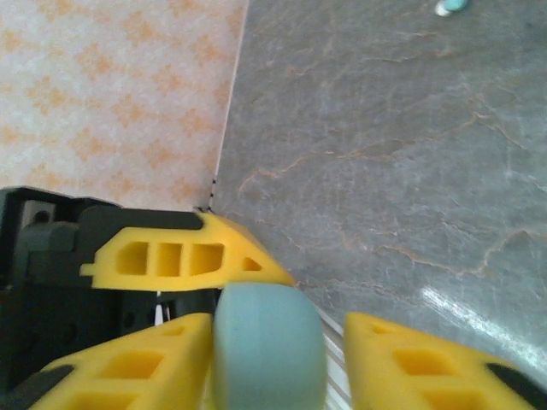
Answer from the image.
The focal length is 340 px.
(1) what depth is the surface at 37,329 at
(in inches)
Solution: 4.2
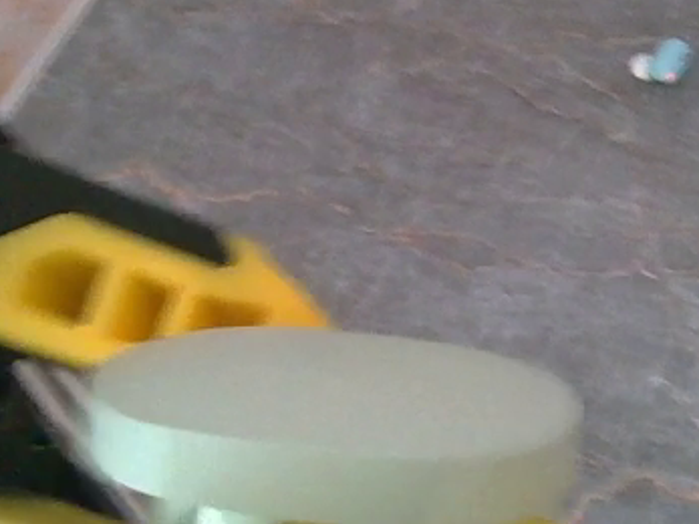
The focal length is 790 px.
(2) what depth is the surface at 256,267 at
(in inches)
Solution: 4.9
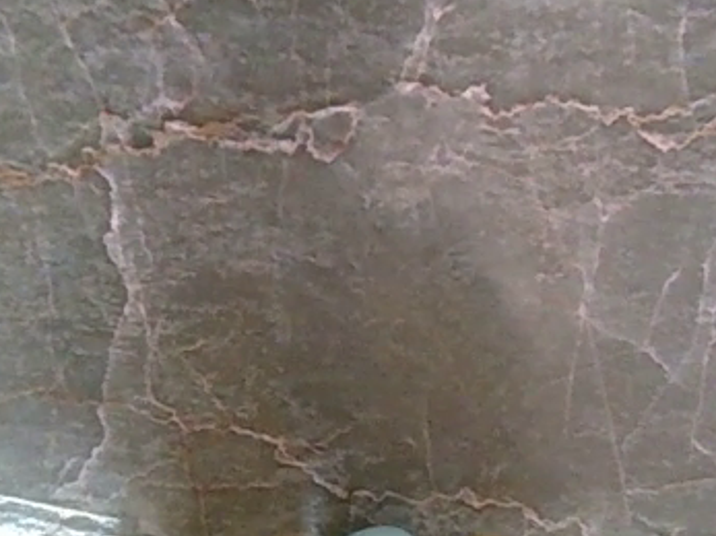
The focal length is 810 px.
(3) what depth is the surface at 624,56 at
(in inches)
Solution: 3.5
